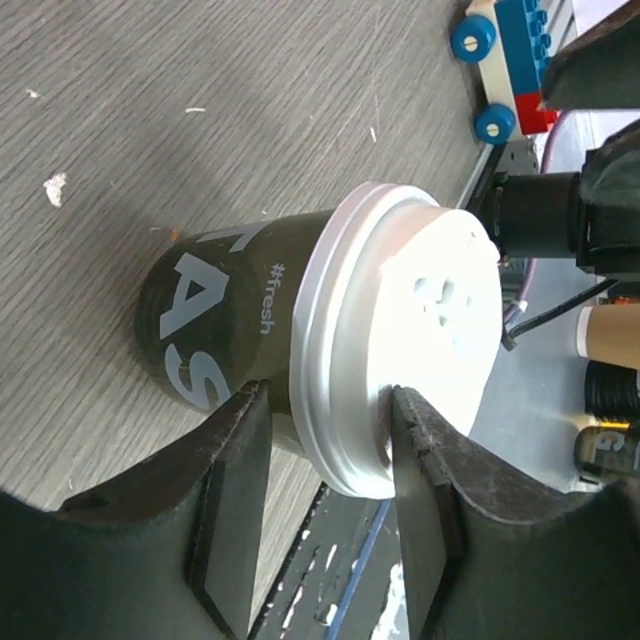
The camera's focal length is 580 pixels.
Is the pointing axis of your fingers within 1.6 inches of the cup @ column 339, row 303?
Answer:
Yes
